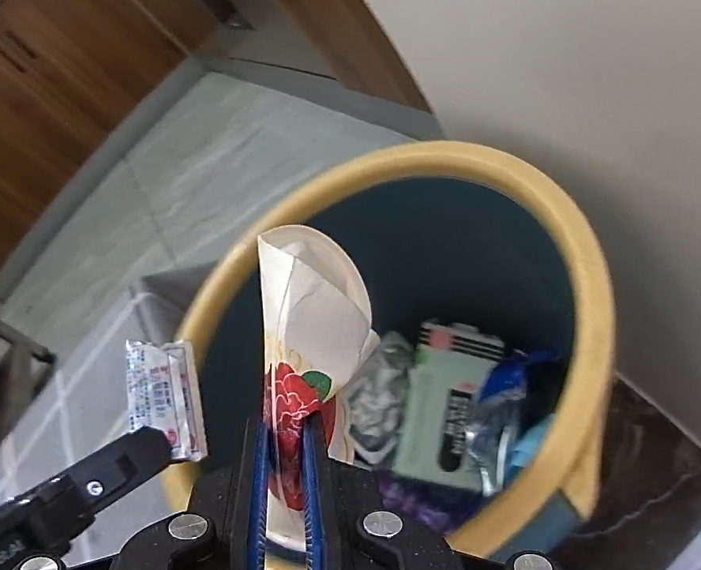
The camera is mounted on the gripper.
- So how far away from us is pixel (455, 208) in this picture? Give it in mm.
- I'd say 295 millimetres.
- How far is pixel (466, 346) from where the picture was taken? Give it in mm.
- Pixel (466, 346) sits about 383 millimetres away.
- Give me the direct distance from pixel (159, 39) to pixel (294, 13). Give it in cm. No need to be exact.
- It's about 110 centimetres.
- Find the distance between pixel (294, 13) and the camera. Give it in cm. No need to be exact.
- Roughly 62 centimetres from the viewpoint.
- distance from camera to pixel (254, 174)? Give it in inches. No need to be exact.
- Depth: 37 inches.
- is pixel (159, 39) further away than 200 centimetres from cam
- No.
